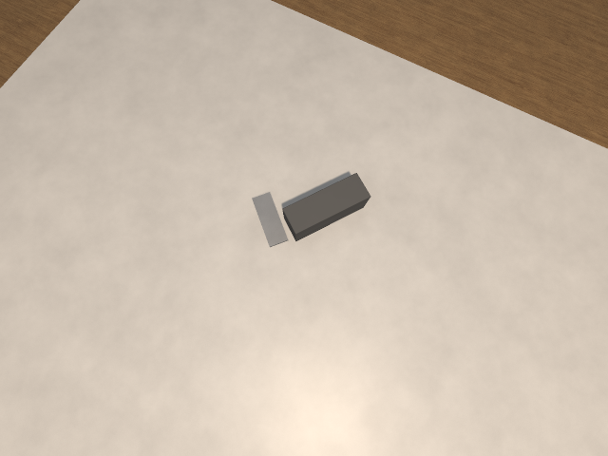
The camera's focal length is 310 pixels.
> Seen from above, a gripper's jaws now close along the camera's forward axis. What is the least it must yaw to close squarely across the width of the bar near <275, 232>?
69°
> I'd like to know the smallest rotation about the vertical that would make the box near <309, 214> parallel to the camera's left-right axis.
27°
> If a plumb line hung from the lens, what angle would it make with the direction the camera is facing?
14°
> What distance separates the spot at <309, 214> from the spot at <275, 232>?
0.07 m
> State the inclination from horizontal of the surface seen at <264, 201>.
0°
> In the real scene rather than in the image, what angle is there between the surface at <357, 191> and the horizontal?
0°
